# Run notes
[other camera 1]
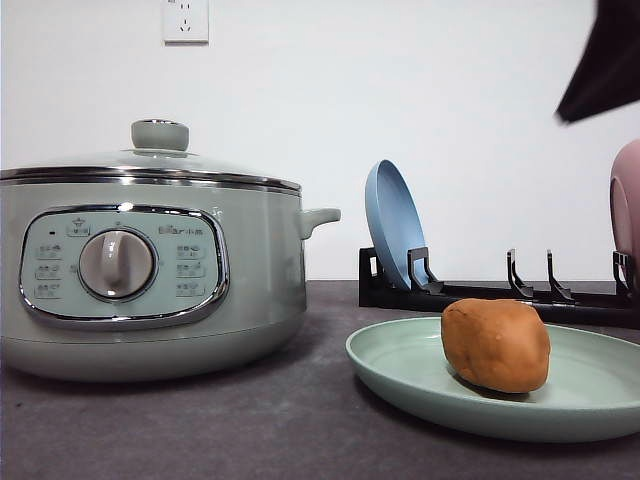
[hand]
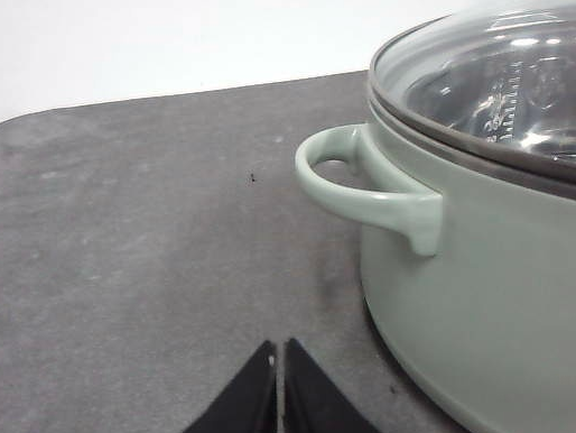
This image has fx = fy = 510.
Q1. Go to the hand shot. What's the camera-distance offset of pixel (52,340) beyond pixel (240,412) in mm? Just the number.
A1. 228

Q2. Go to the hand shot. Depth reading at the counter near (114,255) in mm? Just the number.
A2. 395

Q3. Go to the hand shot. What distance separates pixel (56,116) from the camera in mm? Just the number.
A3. 725

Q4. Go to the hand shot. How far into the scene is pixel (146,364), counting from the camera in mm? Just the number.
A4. 292

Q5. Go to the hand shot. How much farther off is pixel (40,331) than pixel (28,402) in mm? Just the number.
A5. 48

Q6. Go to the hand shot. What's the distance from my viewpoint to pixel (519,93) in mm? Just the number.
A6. 314

